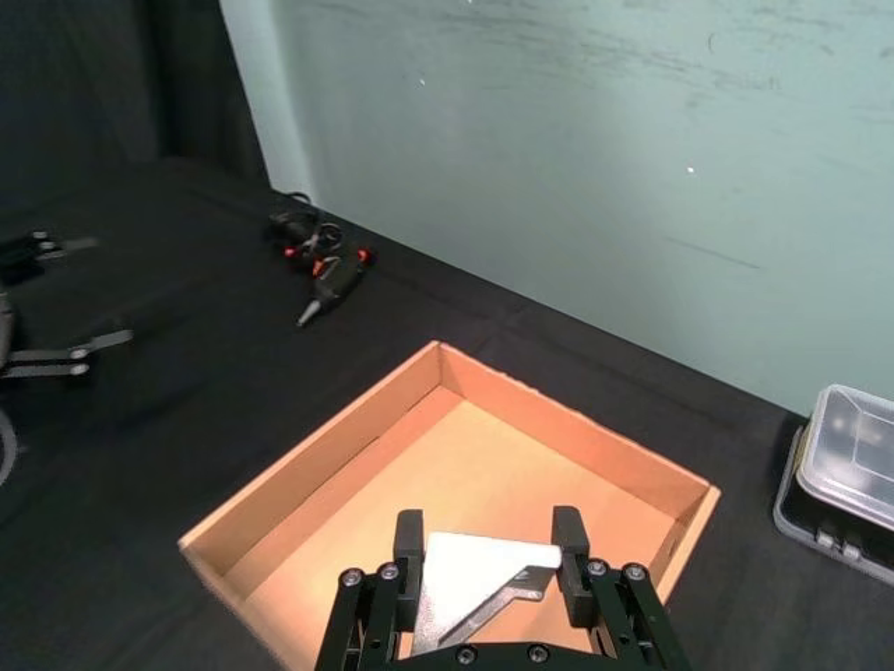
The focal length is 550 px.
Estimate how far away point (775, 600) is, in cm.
28.9
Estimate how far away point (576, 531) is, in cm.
15.2
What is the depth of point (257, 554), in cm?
30.9
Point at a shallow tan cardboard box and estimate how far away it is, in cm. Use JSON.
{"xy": [449, 439], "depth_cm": 37.1}
